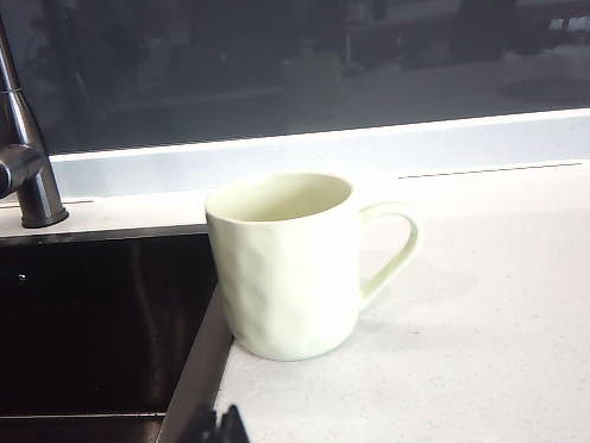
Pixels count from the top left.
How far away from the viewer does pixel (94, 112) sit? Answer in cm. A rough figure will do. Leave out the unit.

62

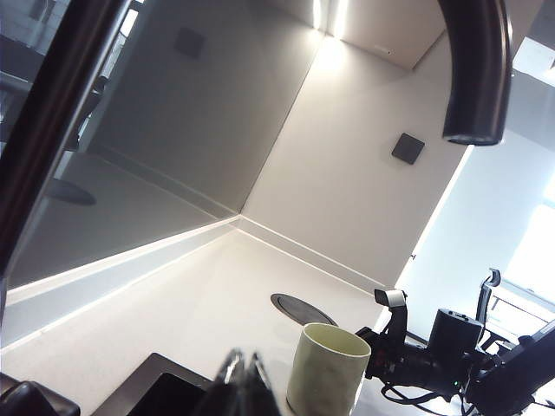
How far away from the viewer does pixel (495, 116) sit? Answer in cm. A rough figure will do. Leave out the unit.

16

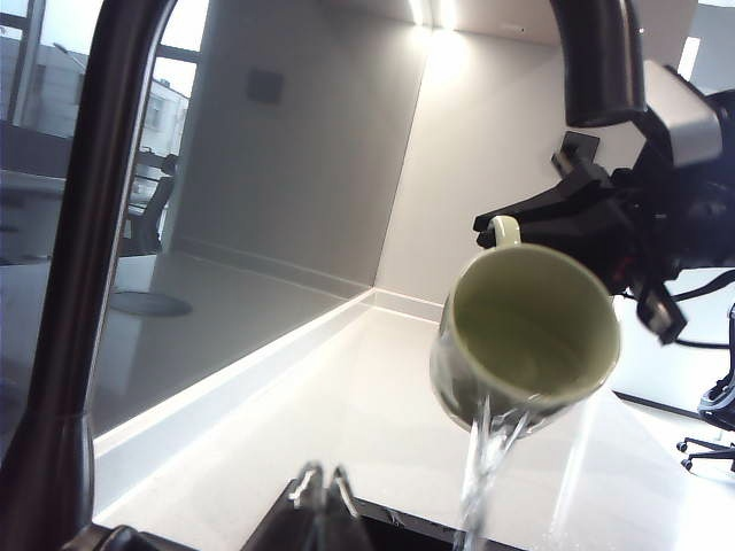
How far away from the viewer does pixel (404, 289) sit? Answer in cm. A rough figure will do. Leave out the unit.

139

